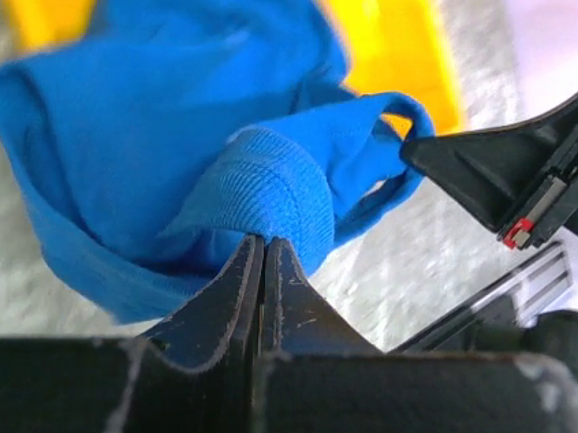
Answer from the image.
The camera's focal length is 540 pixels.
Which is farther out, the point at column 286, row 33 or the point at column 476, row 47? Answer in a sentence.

I think the point at column 476, row 47.

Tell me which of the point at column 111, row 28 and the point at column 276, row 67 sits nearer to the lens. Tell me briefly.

Closer: the point at column 111, row 28

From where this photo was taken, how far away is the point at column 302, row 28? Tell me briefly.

Estimated at 39.2 centimeters.

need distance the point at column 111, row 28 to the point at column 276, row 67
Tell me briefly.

Roughly 11.7 centimeters in a straight line.

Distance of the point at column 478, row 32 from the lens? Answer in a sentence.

The point at column 478, row 32 sits about 68.0 centimeters away.

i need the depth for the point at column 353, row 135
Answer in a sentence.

It's roughly 31.6 centimeters from the lens.

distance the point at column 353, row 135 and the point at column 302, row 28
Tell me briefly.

12.4 centimeters or so.

